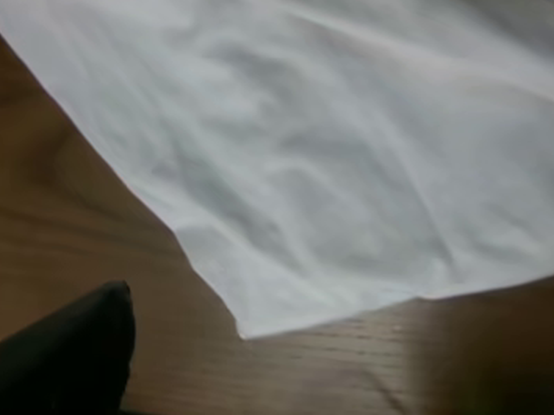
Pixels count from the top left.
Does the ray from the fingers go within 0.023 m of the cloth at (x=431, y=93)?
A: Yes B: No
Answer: B
